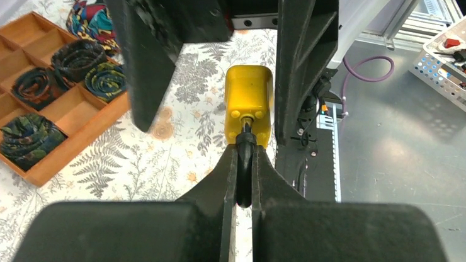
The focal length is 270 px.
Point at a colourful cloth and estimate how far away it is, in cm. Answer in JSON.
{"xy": [33, 136], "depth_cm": 44.0}
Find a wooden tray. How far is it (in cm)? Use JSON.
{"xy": [19, 47], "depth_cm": 57.2}
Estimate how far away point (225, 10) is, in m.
0.177
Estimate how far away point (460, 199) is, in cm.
53.4
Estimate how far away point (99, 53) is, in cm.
56.3
